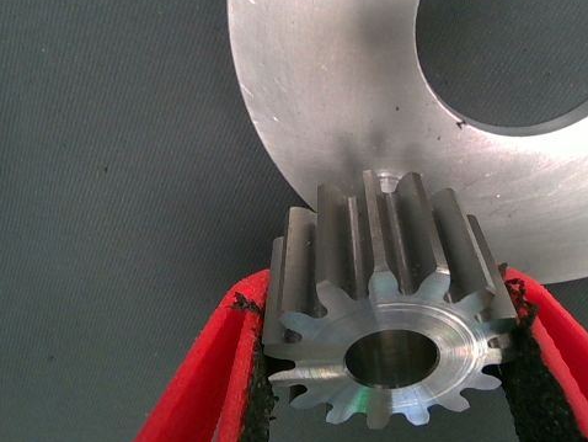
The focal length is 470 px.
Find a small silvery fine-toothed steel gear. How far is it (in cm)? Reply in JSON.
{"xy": [389, 312], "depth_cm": 7.4}
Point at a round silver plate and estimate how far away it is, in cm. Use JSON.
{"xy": [577, 195], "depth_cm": 11.7}
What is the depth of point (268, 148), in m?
0.121
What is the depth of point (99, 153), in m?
0.133
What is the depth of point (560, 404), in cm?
6.7
